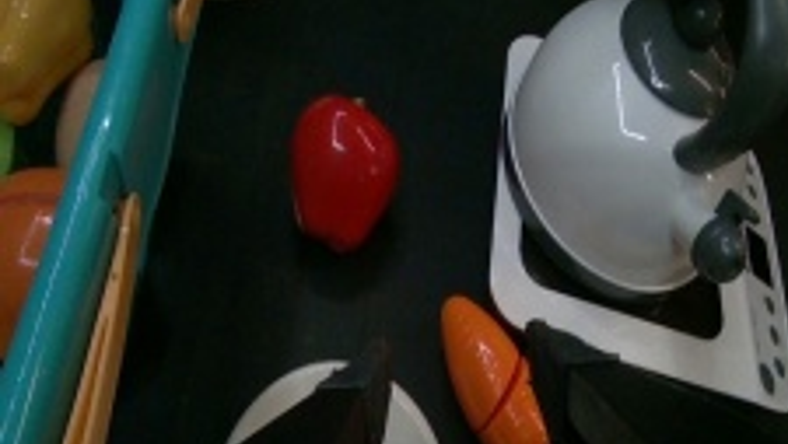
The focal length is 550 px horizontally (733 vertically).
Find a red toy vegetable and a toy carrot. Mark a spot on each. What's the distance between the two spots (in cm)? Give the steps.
Red toy vegetable: pixel (344, 173), depth ≈ 25.2 cm
Toy carrot: pixel (499, 389), depth ≈ 23.9 cm
Gap in the image plane ≈ 10.0 cm
Depth gap = 25.2 − 23.9 = 1.3 cm
Straight-line distance = √(gap in the image plane² + depth gap²) = √(10.0² + 1.3²) = 10.1 cm
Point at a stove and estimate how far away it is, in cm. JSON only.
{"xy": [667, 326], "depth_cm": 27.8}
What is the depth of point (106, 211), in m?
0.127
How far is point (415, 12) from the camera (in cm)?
35.4
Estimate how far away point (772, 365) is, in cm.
28.5
